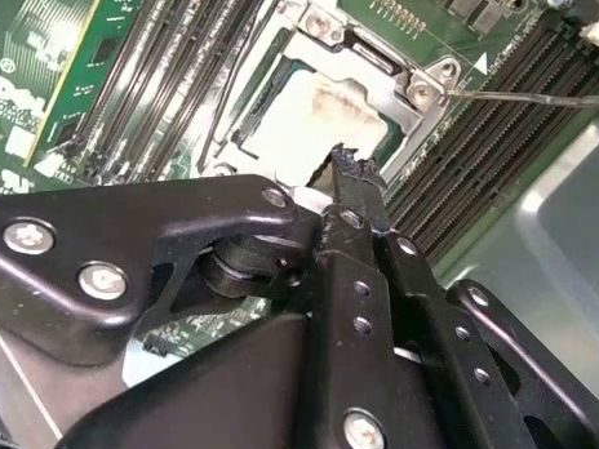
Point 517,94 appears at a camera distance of 193 mm.
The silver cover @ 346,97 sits 189 mm from the camera.
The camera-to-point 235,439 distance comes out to 61 mm.
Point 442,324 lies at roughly 94 mm from the camera.
